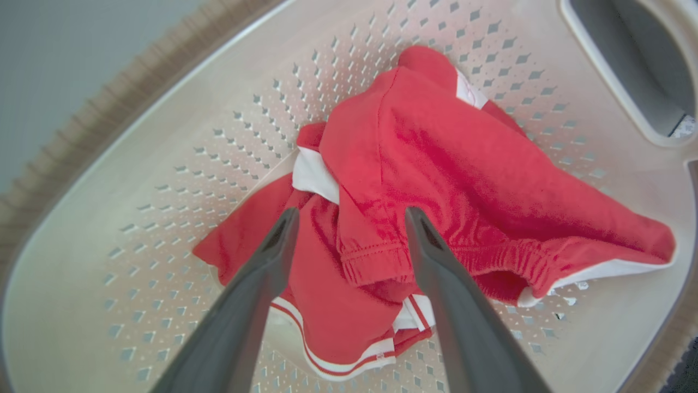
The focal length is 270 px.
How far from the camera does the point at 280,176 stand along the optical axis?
0.22 m

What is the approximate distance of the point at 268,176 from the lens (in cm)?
21.7

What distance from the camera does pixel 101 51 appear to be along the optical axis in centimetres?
19.1

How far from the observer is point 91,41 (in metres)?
0.19

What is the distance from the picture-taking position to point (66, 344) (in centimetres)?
12.3

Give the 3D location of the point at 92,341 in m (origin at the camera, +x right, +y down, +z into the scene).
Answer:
(-0.134, 0.070, 0.130)

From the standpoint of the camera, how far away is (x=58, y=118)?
7.34 inches

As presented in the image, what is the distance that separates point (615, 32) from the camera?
9.43 inches

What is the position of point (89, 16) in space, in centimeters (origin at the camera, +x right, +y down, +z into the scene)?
(-20.1, -14.9, 18.8)

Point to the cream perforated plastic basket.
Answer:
(163,191)

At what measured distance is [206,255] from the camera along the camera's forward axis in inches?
8.16
